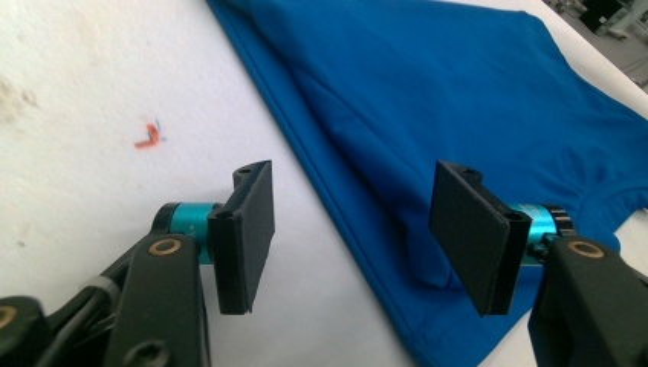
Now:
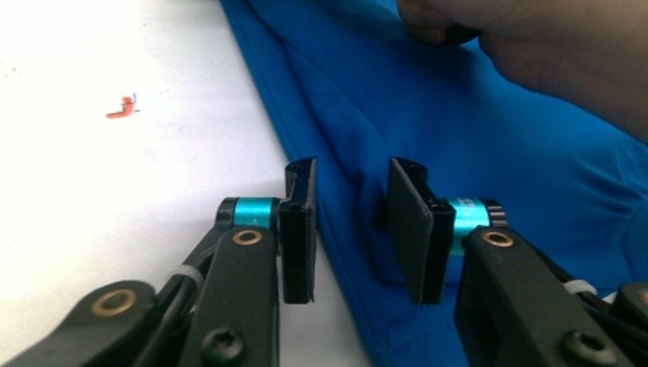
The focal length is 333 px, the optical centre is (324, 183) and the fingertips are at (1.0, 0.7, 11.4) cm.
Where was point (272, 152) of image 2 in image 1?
[296, 175]
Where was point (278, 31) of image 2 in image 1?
[284, 54]
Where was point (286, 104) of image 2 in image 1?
[301, 128]
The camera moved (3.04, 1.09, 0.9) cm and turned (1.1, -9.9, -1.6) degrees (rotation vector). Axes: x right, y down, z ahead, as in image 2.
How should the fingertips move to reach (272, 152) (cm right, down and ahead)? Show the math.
Same point in image 1: (296, 175)
Lens distortion: small
With the camera's turn undone = (296, 175) rotated by (-1.1, 9.9, 1.6) degrees = (354, 181)
Disparity in x = 354 - 272 = 82 px
Pixels from centre = 354 - 324 = 30 px
Depth = (focal length * move right - pixels from centre * move ahead) / disparity = (333 * 3.04 - 30 * 0.9) / 82 = (1012.32 - 27) / 82 = 985.32 / 82 = 12.0 cm
Right of the camera = (x - centre x) * depth / focal length = (272 - 324) * 12.0 / 333 = -1.9 cm
Down from the camera = (y - centre y) * depth / focal length = (152 - 183) * 12.0 / 333 = -1.1 cm
Offset = (right, down, depth) - fingertips = (-1.9, -1.1, 12.0) - (1.0, 0.7, 11.4) = (-2.9, -1.8, 0.6) cm
Would the fingertips close on that exact spot? maybe
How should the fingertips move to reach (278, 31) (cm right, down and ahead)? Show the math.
Same point in image 1: (284, 54)
Lens distortion: small
With the camera's turn undone = (284, 54) rotated by (-1.1, 9.9, 1.6) degrees = (345, 62)
Disparity in x = 345 - 278 = 67 px
Pixels from centre = 345 - 324 = 21 px
Depth = (focal length * move right - pixels from centre * move ahead) / disparity = (333 * 3.04 - 21 * 0.9) / 67 = (1012.32 - 18.9) / 67 = 993.42 / 67 = 14.8 cm
Right of the camera = (x - centre x) * depth / focal length = (278 - 324) * 14.8 / 333 = -2.0 cm
Down from the camera = (y - centre y) * depth / focal length = (31 - 183) * 14.8 / 333 = -6.8 cm
Offset = (right, down, depth) - fingertips = (-2.0, -6.8, 14.8) - (1.0, 0.7, 11.4) = (-3.0, -7.5, 3.4) cm
Would the fingertips close on that exact spot? no
